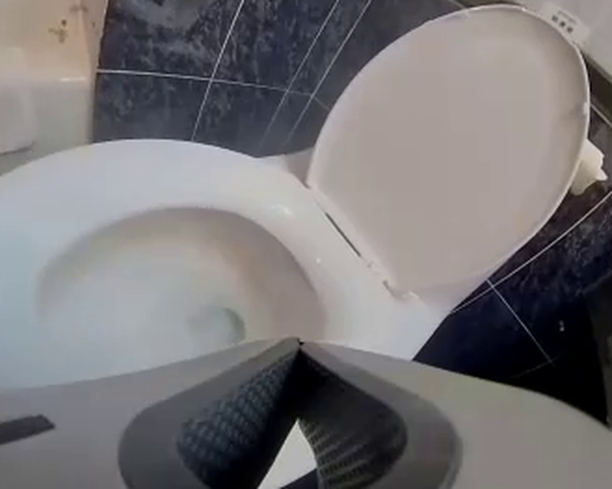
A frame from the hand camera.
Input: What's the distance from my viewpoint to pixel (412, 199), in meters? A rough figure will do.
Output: Its depth is about 0.40 m.
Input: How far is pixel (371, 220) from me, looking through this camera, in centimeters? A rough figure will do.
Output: About 44 cm from the camera.
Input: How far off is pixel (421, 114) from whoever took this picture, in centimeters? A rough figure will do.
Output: About 37 cm.
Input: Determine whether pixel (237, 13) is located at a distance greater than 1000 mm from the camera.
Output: Nope.
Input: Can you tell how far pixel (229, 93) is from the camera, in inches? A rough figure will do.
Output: 23 in, roughly.
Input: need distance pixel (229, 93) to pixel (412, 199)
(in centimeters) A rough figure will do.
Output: Roughly 47 cm in a straight line.
